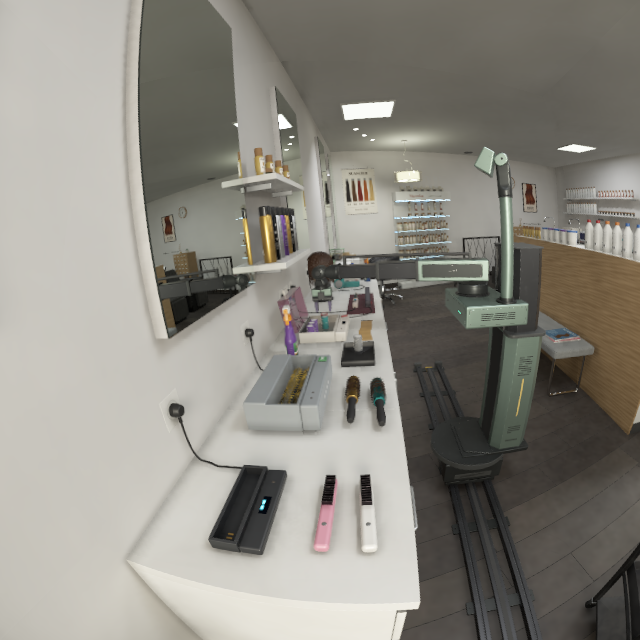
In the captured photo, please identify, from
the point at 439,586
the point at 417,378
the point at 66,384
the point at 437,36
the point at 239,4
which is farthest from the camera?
the point at 417,378

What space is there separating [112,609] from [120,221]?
0.78 metres

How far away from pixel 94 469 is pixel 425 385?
8.295 ft

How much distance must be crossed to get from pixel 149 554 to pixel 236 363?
0.74 m

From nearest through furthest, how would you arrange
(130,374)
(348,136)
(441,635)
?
(130,374) → (441,635) → (348,136)

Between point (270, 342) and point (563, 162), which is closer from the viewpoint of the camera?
point (270, 342)

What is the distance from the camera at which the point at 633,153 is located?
3533 mm

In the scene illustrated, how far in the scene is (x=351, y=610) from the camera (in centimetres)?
39.3

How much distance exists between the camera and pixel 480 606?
2.733ft

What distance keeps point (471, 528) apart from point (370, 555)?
1165 millimetres

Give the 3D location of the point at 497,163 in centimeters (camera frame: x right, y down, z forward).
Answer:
(66.9, -59.0, 102.4)

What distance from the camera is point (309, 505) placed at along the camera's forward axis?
613mm

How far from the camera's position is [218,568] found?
0.46 m

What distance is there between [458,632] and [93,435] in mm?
1381

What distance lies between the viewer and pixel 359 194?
228.37 inches

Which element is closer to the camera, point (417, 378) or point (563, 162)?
point (417, 378)

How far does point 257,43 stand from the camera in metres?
1.41

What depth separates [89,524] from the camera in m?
0.40

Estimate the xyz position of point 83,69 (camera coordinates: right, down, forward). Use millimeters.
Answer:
(-452, -479, 384)

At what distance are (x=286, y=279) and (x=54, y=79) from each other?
1634 millimetres

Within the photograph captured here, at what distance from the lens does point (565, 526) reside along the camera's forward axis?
108.0cm

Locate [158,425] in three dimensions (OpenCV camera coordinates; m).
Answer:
(-0.367, 0.239, 0.663)

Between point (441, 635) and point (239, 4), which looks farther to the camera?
point (239, 4)
